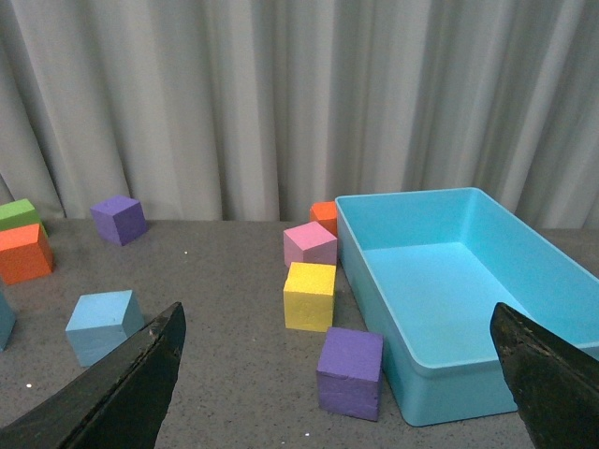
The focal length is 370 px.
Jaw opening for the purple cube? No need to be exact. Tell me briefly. Somewhere near 6 centimeters.
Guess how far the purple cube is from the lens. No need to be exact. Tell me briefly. I'd say 34 centimeters.
